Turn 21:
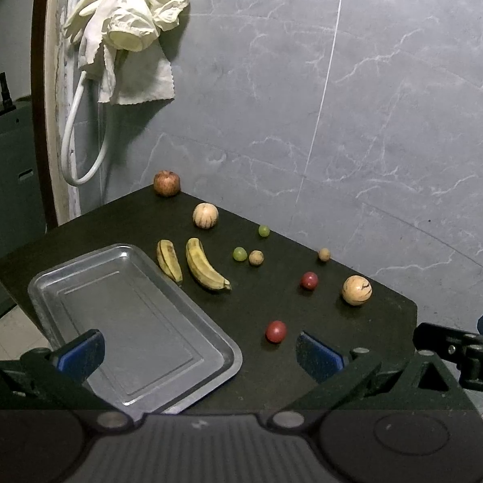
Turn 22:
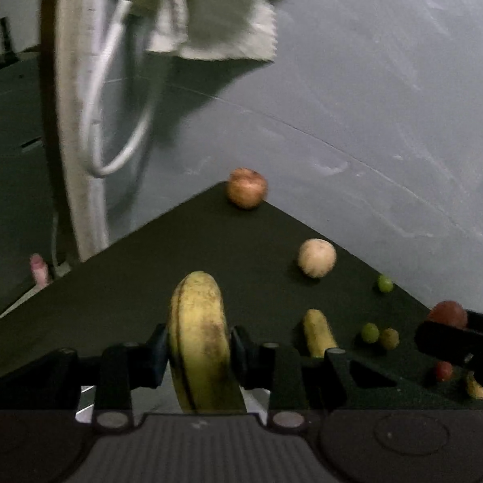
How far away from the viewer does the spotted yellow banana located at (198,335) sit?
13.8 centimetres.
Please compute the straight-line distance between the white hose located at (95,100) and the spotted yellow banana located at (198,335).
36.0 centimetres.
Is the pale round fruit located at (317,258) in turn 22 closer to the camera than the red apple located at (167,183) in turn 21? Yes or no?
Yes.
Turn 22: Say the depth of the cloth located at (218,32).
32.6 centimetres.
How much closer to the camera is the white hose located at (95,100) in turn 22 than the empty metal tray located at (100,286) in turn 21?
10.2 centimetres.
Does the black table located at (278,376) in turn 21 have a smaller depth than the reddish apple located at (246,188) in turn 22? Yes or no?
Yes.
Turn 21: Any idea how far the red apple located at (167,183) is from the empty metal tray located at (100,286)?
32.3 centimetres.
